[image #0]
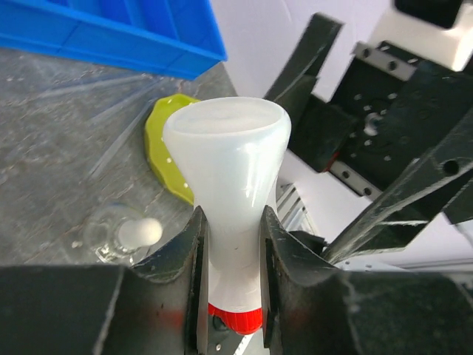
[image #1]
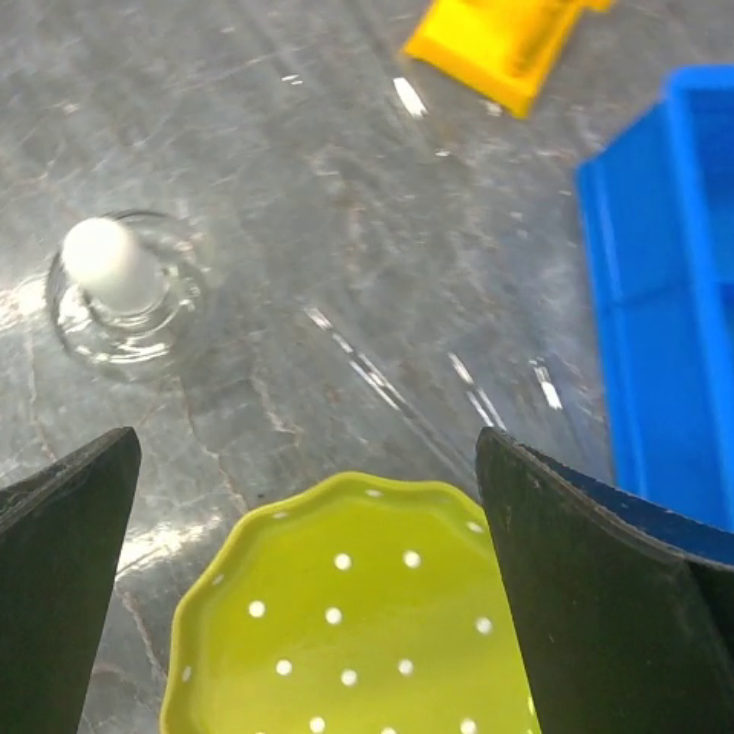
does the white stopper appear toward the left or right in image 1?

left

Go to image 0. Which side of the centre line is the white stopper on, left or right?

left

